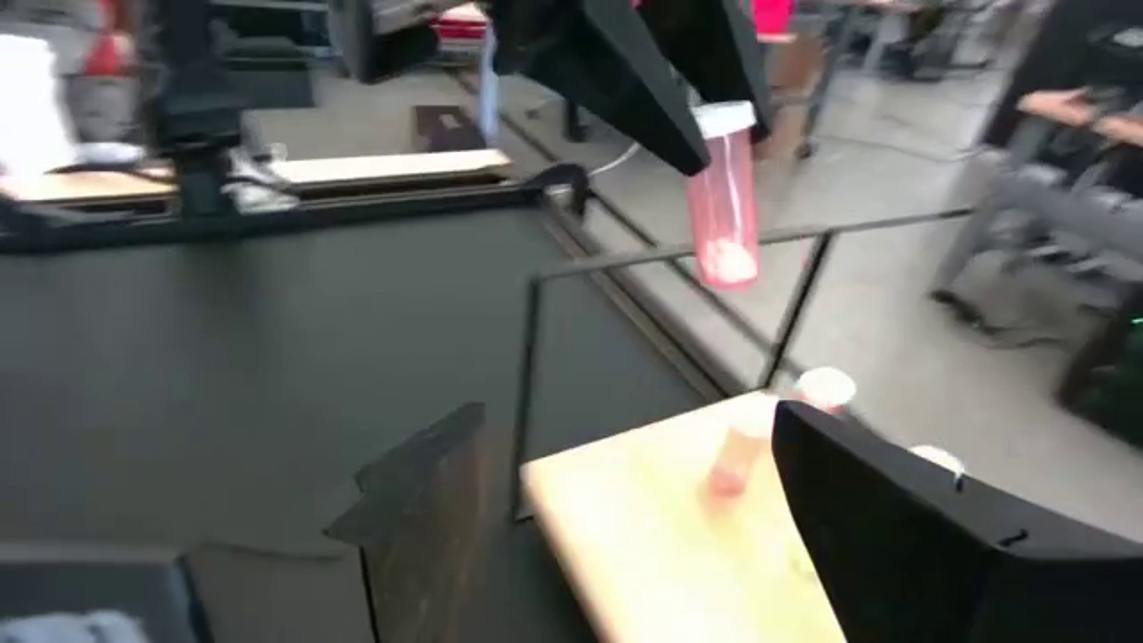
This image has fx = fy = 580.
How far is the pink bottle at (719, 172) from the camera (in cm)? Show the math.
Physical size ≈ 6.2 cm
Opposite edges: (716, 104), (726, 288)
Size in the image = √((726 − 716)² + (288 − 104)²) = 184 px
Depth = focal length × physical size ÷ size in the image = 580 × 6.2 ÷ 184 = 19.5 cm
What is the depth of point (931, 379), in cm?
202.8
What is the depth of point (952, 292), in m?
2.540
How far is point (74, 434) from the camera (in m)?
0.374
